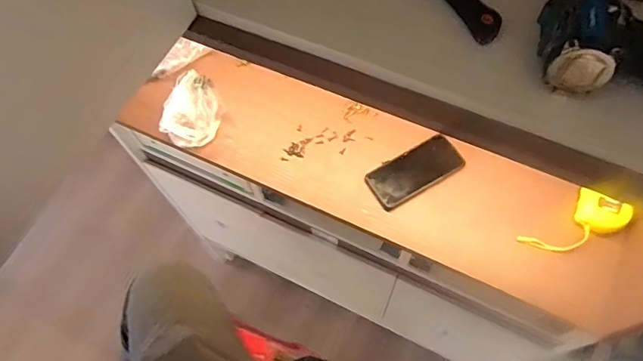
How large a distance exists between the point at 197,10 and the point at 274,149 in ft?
1.270

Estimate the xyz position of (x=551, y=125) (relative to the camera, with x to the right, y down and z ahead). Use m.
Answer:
(0.214, -0.051, 0.442)

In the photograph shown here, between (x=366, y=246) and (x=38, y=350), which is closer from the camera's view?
(x=366, y=246)

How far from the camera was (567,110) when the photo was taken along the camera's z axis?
43.5cm

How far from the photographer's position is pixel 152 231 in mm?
2162

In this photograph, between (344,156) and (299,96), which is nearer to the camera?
(344,156)

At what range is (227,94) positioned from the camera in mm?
959

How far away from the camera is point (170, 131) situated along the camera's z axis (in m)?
0.885

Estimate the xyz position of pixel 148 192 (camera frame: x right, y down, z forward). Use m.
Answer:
(-0.763, 0.052, 2.098)

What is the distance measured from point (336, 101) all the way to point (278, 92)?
4.75 inches

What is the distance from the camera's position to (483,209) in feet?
2.680

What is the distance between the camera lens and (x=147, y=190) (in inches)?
82.63

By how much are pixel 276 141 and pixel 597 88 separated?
1.918ft

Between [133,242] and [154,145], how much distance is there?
1213mm

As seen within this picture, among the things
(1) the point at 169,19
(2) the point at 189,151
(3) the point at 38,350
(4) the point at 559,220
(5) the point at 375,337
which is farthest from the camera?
(3) the point at 38,350

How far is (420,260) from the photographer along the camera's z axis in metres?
0.921

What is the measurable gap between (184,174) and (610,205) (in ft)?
2.859

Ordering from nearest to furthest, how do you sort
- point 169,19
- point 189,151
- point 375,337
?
point 169,19, point 189,151, point 375,337

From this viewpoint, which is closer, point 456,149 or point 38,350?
point 456,149

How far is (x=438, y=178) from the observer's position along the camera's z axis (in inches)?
32.92

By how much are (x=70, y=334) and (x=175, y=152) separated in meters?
1.430

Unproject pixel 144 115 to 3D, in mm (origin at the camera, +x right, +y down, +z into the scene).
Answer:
(-374, -136, 1002)

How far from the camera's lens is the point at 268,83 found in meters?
0.980
